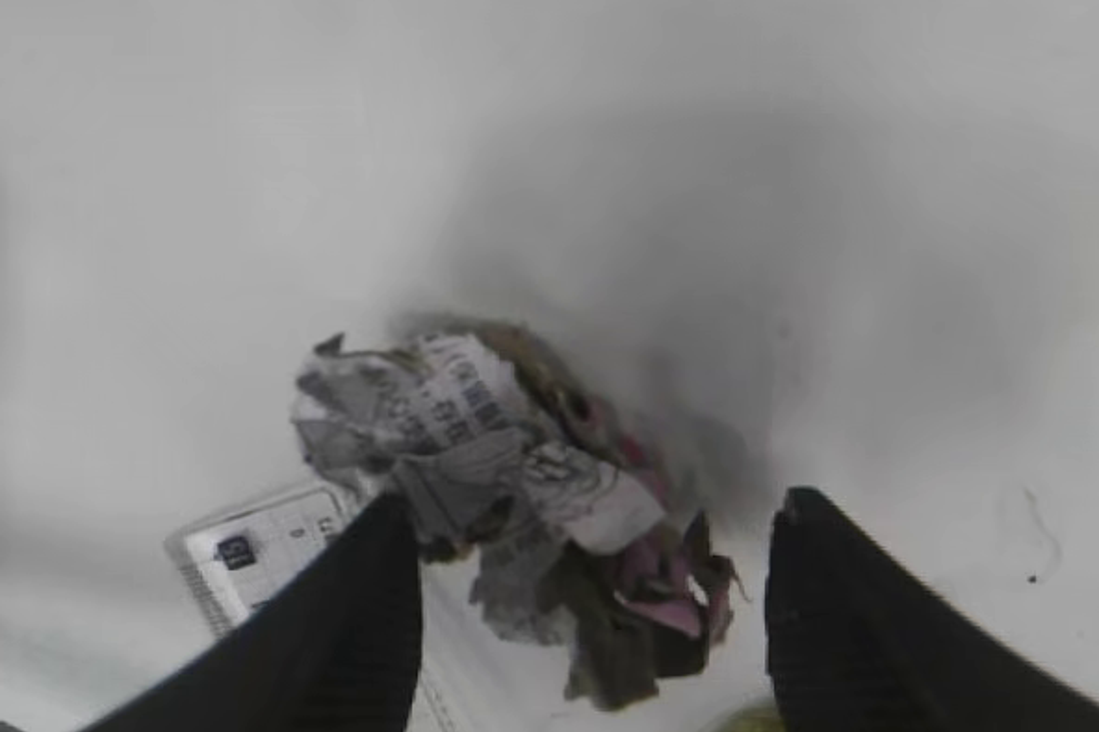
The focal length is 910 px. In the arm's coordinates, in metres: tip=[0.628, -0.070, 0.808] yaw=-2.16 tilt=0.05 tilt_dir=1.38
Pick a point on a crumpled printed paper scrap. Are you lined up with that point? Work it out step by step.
Crumpled printed paper scrap: pixel (511, 495)
Going straight down, the gripper lands at: (588, 517)
Error right in the image ≈ -0.010 m
Error up in the image ≈ 0.003 m
Image right, in the arm's axes = (cos(yaw), sin(yaw)) = (cos(-2.16), sin(-2.16)) = (-0.556, -0.831)
Image up, in the arm's axes = (-sin(yaw), cos(yaw)) = (0.831, -0.556)
Move = error right × image right + error up × image up = -0.010 × (-0.556, -0.831) + 0.003 × (0.831, -0.556) = (0.008, 0.007) m
Target = tip + move = (0.628, -0.070) + (0.008, 0.007) = (0.636, -0.063) m
Length of the move = √(0.008² + 0.007²) = 0.011 m
Lined up (within 0.02 m)? 0.011 < 0.02, so yes
